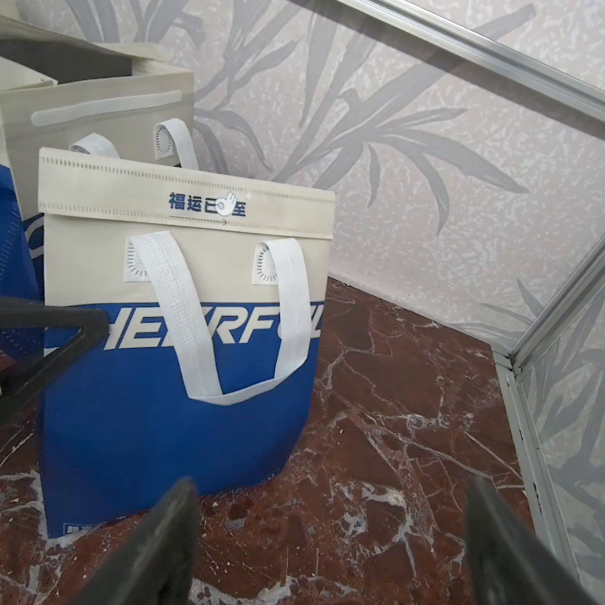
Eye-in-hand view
[request] How far in front of the tool tip does the white strap near <157, 248> sit along the gripper's axis, ignoring sideways offset, in cm? Roughly is fine.
[reply] about 16 centimetres
[request] Left/right offset of the white strap near <157, 248> with respect to the end effector, in cm? Roughly is fine.
[reply] left by 11 centimetres
